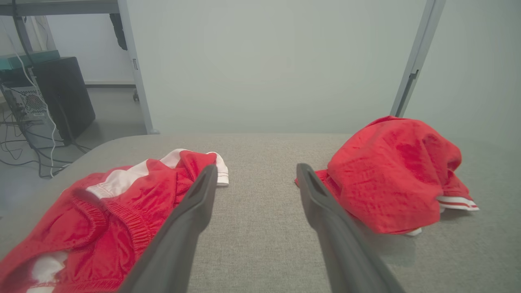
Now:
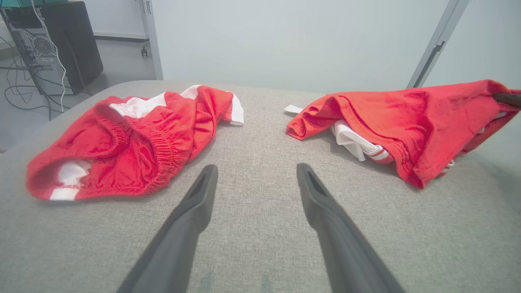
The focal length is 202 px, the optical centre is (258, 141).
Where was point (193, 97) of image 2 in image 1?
[174, 163]
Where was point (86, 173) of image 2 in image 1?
[62, 266]
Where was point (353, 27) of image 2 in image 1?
[331, 66]
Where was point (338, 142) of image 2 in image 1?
hidden
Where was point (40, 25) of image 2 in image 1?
[30, 84]
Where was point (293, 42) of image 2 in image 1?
[276, 84]
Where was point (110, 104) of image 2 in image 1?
[87, 187]
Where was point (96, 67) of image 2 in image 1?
[87, 117]
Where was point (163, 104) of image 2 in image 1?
[145, 173]
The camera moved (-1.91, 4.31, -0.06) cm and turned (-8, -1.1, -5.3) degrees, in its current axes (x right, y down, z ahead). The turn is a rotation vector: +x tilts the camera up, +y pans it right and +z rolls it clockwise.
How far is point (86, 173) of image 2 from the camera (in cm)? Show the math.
In image 1: (62, 266)
Lens distortion: too large to triangulate
Estimated depth ≈ 19.8 cm
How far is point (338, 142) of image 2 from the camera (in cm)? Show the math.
In image 1: hidden, so can't triangulate
Estimated depth ≈ 26.1 cm
